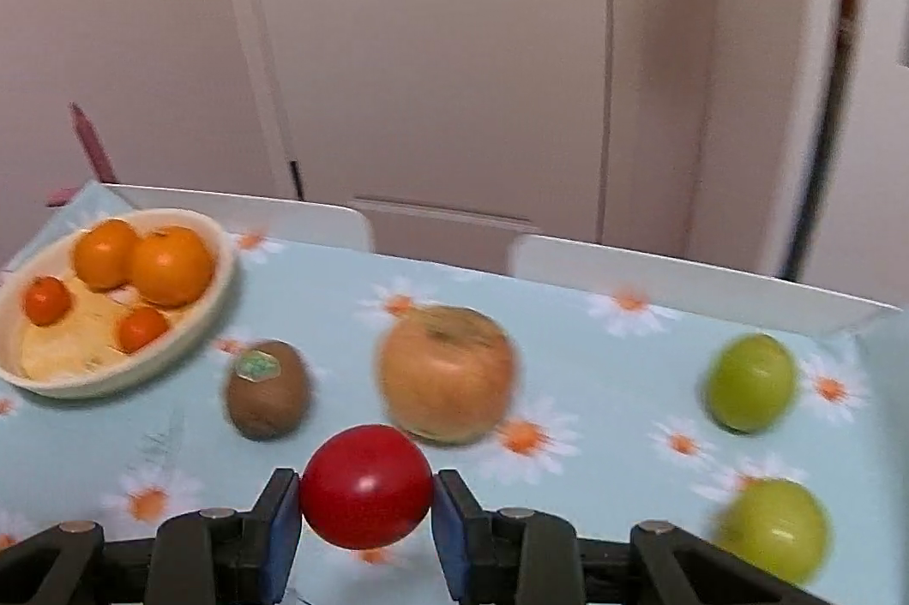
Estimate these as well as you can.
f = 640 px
Let me know the depth of the light-blue daisy-print cloth at pixel (x=607, y=439). (in centimetres)
Answer: 33 centimeters from the camera.
For the red tomato at pixel (x=369, y=481), is its width over 7 centimeters? Write 1 for yes and 0 for no.
Answer: 0
How far back from the lens is the cream plate at pixel (x=2, y=330) in centimetres?
Answer: Around 44 centimeters.
